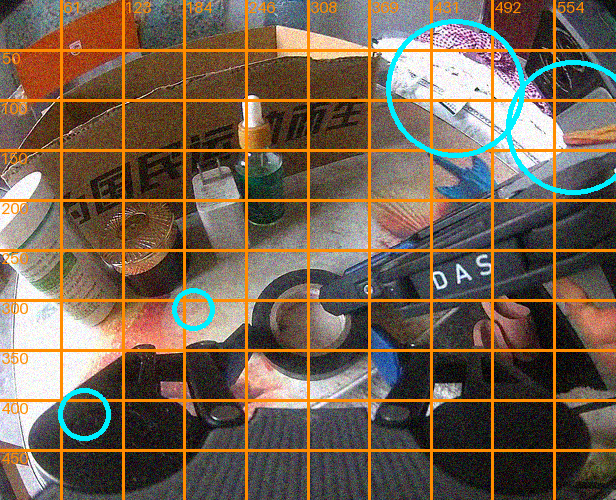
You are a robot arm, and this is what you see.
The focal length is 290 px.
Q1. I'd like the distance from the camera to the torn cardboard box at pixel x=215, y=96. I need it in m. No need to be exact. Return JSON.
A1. {"value_m": 0.16}

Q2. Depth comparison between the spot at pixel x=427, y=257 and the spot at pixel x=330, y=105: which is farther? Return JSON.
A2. {"value": "spot at pixel x=330, y=105"}

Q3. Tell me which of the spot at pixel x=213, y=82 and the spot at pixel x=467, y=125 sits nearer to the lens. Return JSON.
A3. {"value": "spot at pixel x=213, y=82"}

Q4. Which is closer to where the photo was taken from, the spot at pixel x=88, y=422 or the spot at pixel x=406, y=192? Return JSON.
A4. {"value": "spot at pixel x=88, y=422"}

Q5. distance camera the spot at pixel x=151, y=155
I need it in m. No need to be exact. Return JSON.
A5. {"value_m": 0.17}

